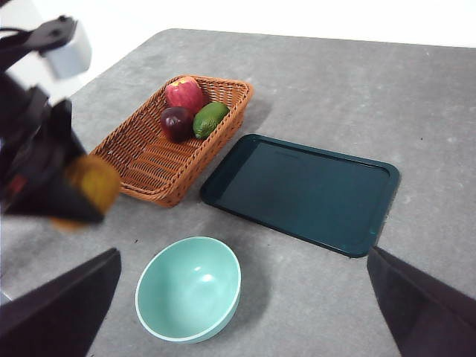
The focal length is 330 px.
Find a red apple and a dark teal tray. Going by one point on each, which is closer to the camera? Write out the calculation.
Red apple: at (182, 92), depth ≈ 60.8 cm
Dark teal tray: at (328, 198), depth ≈ 47.0 cm
Compare the depths: 47.0 < 60.8
Closer to the camera: dark teal tray
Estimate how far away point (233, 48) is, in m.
0.844
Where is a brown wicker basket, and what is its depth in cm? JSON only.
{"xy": [158, 169], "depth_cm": 57.6}
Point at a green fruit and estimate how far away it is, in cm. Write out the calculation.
Pixel: (213, 111)
Edges: (194, 133), (222, 103)
Size in pixels = √((222 - 194)² + (133 - 103)²) = 41 px
True size ≈ 7.5 cm
Depth = focal length × true size / size in pixels = 330 × 7.5 / 41 = 60.4 cm
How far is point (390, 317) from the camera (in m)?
0.106
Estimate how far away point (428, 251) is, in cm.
39.6
